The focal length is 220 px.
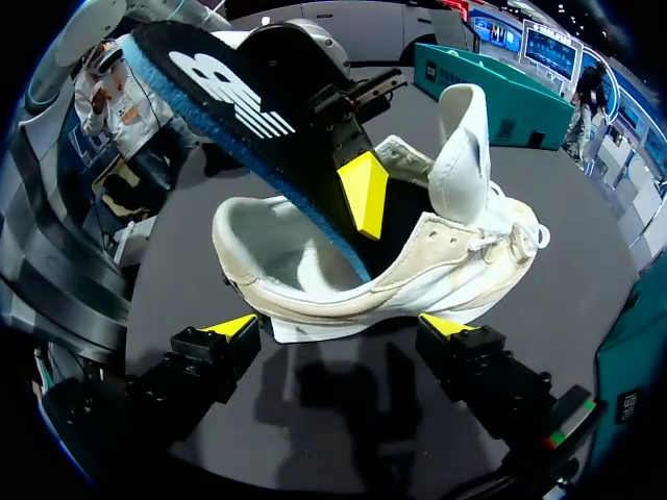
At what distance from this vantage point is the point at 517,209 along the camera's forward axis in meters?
0.152

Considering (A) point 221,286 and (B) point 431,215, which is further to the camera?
(A) point 221,286

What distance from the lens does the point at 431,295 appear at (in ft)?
0.406

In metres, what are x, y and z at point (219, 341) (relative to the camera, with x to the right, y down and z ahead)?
(-0.044, 0.038, 0.069)

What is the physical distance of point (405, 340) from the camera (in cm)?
16.8

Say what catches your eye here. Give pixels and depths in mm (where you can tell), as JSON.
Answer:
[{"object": "shoe", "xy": [417, 275], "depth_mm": 107}, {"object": "insole", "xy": [235, 104]}]

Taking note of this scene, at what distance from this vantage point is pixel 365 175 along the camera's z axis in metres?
0.106

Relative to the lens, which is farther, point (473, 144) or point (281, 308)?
point (281, 308)

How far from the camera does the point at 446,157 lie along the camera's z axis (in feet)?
0.240

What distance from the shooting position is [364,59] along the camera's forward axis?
177.8cm

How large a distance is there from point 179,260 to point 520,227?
37.0 cm

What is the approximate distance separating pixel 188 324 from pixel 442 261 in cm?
24.9

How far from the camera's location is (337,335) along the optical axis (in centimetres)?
16.9

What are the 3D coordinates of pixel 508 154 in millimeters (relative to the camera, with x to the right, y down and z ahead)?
(324, -162, 298)

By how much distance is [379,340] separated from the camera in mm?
172

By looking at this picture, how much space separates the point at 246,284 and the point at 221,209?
42 millimetres

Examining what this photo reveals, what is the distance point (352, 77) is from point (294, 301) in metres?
0.737

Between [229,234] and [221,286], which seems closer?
[229,234]
